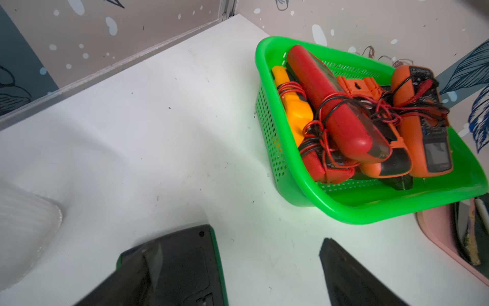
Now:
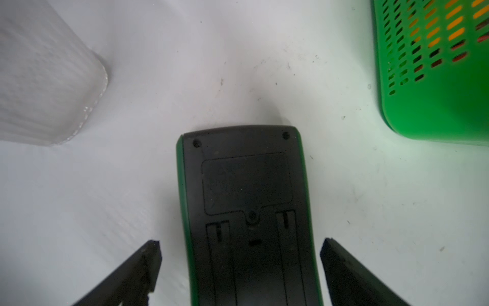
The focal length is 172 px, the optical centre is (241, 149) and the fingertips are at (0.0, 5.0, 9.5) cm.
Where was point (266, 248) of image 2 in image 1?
out of view
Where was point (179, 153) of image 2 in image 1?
[118, 269]
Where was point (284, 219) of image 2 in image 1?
[204, 303]
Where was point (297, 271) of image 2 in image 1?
out of view
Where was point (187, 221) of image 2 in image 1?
out of view
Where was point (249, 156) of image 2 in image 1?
[174, 257]
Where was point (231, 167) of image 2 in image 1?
[160, 270]
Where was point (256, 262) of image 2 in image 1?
out of view
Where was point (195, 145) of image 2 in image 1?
[131, 261]
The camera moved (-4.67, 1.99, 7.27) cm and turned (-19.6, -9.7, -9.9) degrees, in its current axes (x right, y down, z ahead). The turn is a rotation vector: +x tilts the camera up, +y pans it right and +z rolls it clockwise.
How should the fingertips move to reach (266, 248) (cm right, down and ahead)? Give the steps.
Match in image 1: out of view, so can't triangulate
Depth by eye ≈ 10.4 cm
Right of the camera ≈ 1.5 cm
Down from the camera ≈ 5.6 cm
From the fingertips = (right, down, depth) − fingertips = (1.5, 5.6, 10.4) − (0.0, 5.0, 9.5) = (1.5, 0.6, 0.9) cm
If I closed now, would that point be between the fingertips? maybe
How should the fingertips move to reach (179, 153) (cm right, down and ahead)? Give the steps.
Match in image 1: (118, 269)
Lens distortion: small, but non-square pixels can throw off triangulation
Depth by eye ≈ 10.5 cm
Right of the camera = (x − centre x) × depth ÷ focal length = (179 − 241) × 10.5 ÷ 172 = -3.8 cm
Down from the camera = (y − centre y) × depth ÷ focal length = (153 − 149) × 10.5 ÷ 172 = 0.2 cm
From the fingertips = (right, down, depth) − fingertips = (-3.8, 0.2, 10.5) − (0.0, 5.0, 9.5) = (-3.8, -4.8, 1.0) cm
If I closed now, would that point be between the fingertips? no
